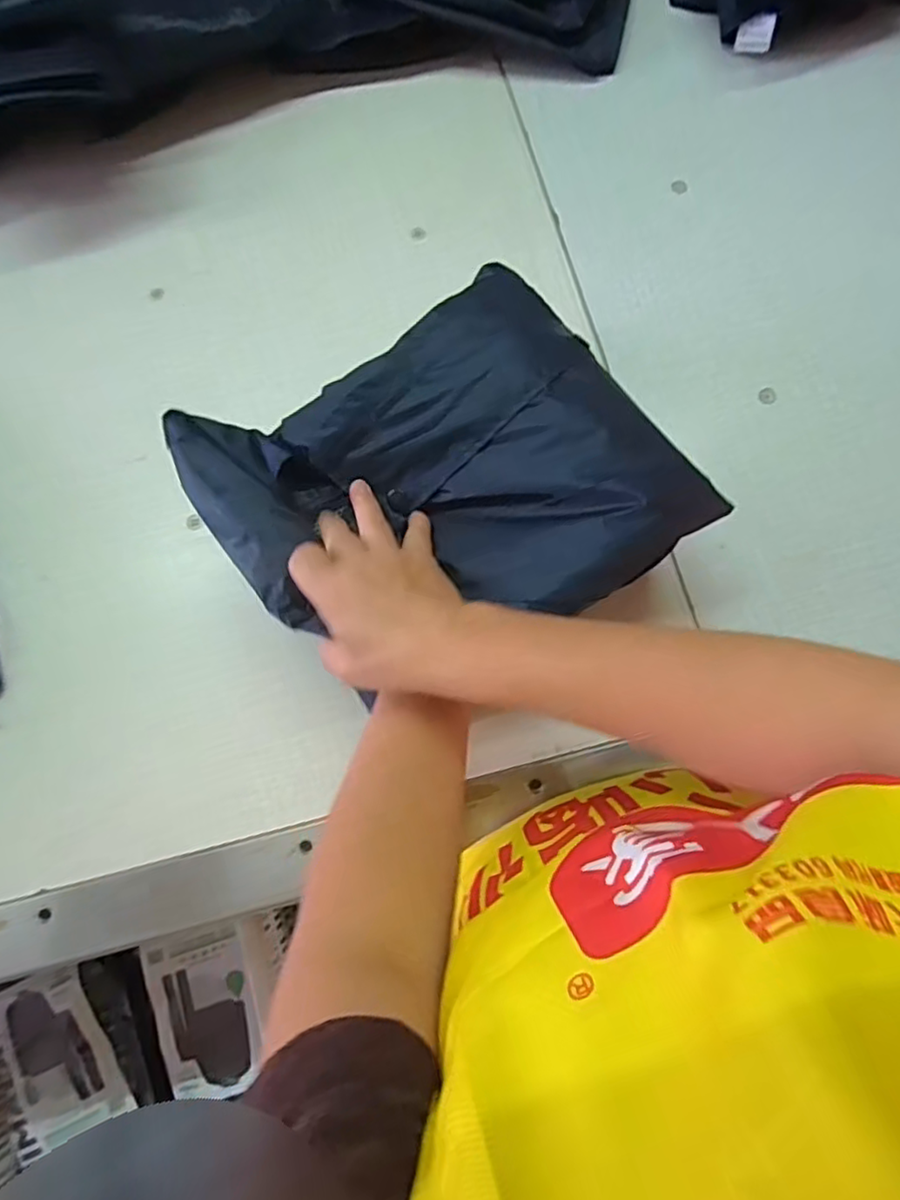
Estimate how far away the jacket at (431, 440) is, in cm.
39.8
